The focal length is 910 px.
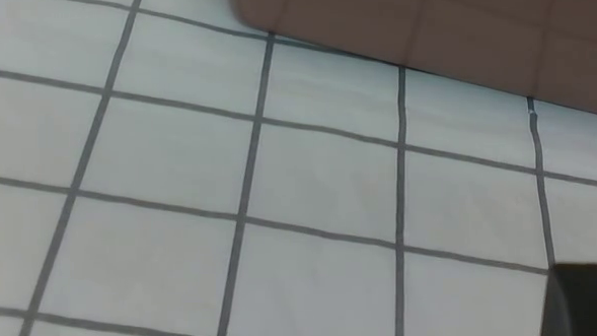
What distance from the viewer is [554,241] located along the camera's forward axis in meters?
0.285

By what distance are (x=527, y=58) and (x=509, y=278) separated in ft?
0.248

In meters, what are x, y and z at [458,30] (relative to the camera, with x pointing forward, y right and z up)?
(0.295, 0.052, 0.045)

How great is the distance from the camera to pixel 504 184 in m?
0.296

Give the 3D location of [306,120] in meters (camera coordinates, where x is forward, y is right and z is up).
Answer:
(0.297, 0.003, 0.015)

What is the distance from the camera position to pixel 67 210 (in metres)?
0.256

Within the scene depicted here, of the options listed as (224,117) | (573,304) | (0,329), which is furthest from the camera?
(224,117)

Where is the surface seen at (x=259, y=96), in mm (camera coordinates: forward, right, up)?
(299, -13, 23)

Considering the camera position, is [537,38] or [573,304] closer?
[573,304]

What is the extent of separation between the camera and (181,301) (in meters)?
0.245

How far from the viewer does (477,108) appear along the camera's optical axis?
1.040ft

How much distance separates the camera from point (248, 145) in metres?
0.284

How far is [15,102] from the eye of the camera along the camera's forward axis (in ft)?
0.907

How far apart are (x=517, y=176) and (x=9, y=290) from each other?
0.160m

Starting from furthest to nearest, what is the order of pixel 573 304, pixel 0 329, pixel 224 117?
pixel 224 117 → pixel 0 329 → pixel 573 304

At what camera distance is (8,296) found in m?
0.236

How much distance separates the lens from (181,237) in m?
0.258

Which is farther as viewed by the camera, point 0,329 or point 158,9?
point 158,9

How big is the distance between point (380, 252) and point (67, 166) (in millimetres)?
93

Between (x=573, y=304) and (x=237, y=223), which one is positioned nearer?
(x=573, y=304)

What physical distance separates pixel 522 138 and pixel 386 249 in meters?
0.075

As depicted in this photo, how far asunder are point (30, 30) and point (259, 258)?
0.357ft

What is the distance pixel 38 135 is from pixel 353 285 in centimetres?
10.1
